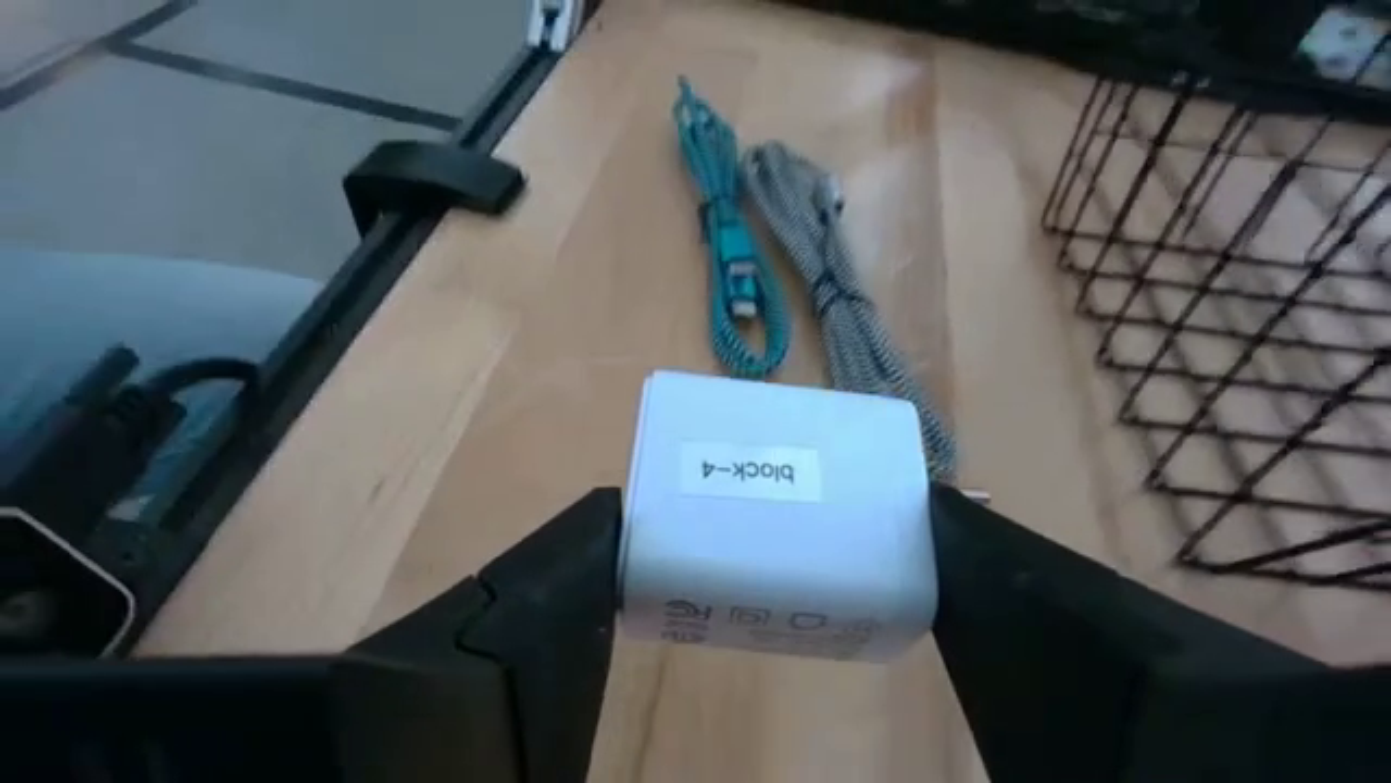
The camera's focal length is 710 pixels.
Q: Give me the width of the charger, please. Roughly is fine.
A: 42 mm
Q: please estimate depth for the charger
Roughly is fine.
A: 92 mm
